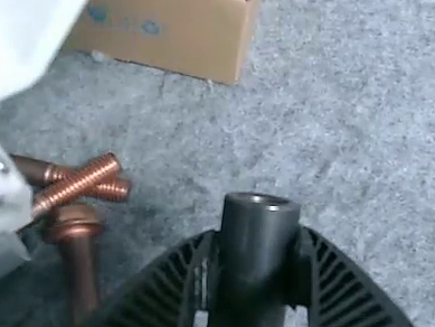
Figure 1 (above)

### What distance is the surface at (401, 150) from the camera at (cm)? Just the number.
21.7

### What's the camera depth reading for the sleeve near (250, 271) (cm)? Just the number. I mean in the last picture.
12.2

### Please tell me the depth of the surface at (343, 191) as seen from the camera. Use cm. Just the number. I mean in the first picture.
20.5

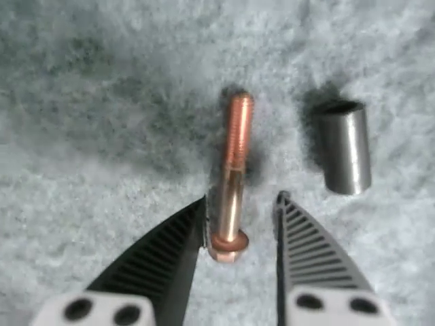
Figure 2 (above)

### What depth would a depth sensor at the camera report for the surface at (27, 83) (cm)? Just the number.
12.1

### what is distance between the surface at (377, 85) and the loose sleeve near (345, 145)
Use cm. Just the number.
2.7

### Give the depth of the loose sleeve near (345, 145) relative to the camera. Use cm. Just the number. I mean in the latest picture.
11.2

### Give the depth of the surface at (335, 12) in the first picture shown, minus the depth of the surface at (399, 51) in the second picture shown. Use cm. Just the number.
15.0

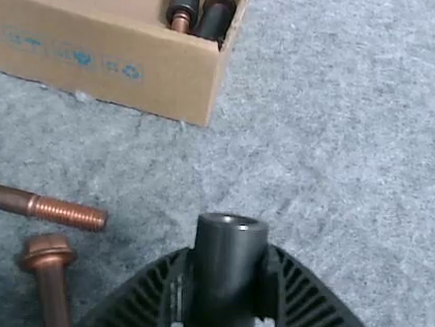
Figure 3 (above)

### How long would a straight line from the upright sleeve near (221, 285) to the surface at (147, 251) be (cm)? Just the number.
7.9

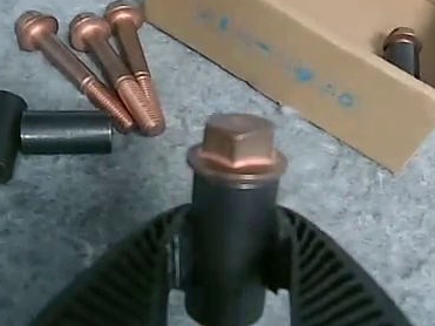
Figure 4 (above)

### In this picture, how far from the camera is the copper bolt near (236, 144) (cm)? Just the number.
10.9

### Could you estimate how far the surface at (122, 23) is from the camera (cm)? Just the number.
25.6

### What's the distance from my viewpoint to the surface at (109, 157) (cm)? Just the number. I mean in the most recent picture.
22.5

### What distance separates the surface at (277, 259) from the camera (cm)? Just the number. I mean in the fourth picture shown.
12.0

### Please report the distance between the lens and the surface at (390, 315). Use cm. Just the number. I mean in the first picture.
8.9

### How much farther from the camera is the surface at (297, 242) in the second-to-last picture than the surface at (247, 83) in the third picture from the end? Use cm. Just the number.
8.7

